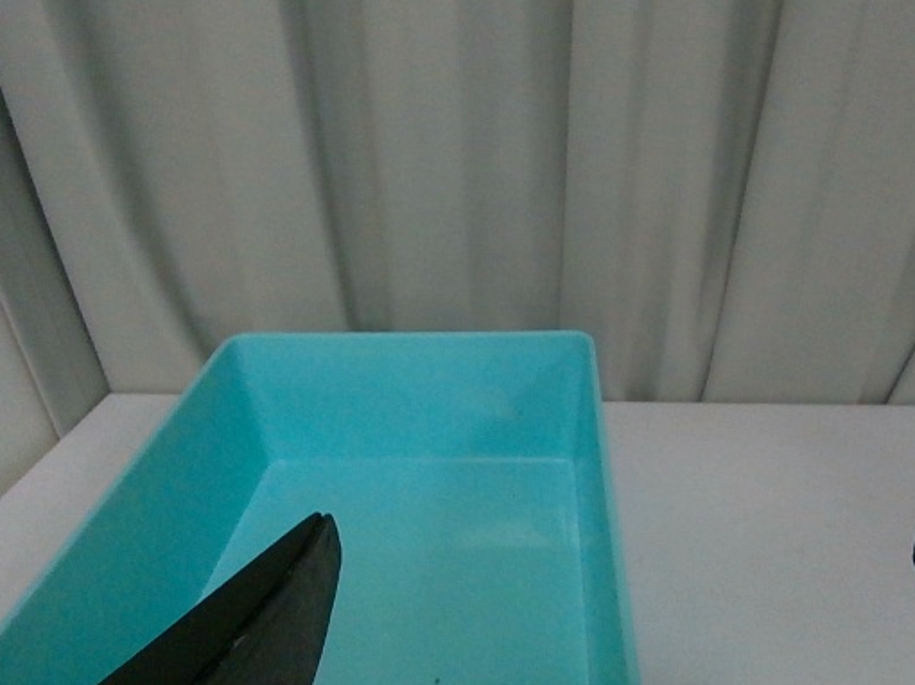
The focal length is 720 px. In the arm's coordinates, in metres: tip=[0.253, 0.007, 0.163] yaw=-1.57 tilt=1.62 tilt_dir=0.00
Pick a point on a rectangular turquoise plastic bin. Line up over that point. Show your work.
Rectangular turquoise plastic bin: at (478, 667)
Where the gripper would land: below the image
Gap right in the image ≈ -0.042 m
Gap up in the image ≈ 0.182 m
Image right, in the arm's axes = (cos(yaw), sin(yaw)) = (cos(-1.57), sin(-1.57)) = (0.001, -1.000)
Image up, in the arm's axes = (-sin(yaw), cos(yaw)) = (1.000, 0.001)
Move = gap right · image right + gap up · image up = -0.042 · (0.001, -1.000) + 0.182 · (1.000, 0.001) = (0.182, 0.042) m
Target = tip + move = (0.253, 0.007) + (0.182, 0.042) = (0.435, 0.049) m
Distance to move = √(0.182² + 0.042²) = 0.187 m
Already lined up (within 0.02 m)? 0.187 ≥ 0.02, so no
